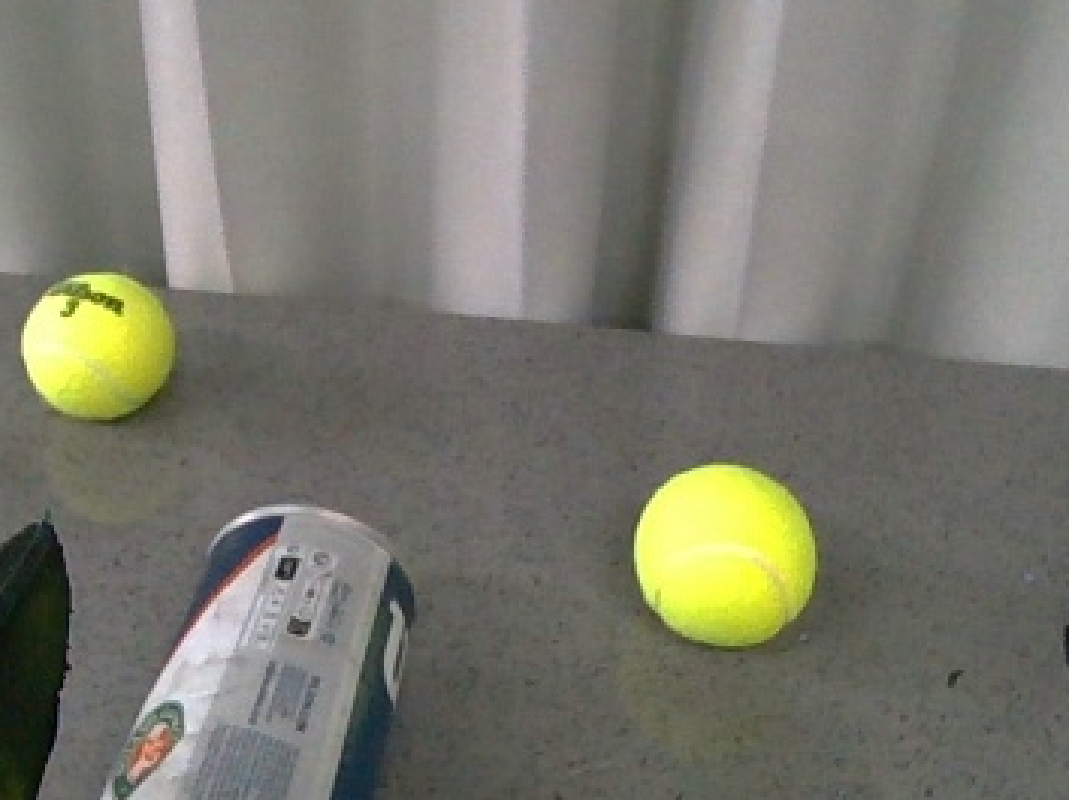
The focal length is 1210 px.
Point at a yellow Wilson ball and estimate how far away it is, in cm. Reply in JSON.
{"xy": [723, 550], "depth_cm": 42.7}
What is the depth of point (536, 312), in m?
0.68
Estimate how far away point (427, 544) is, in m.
0.52
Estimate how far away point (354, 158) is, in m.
0.68
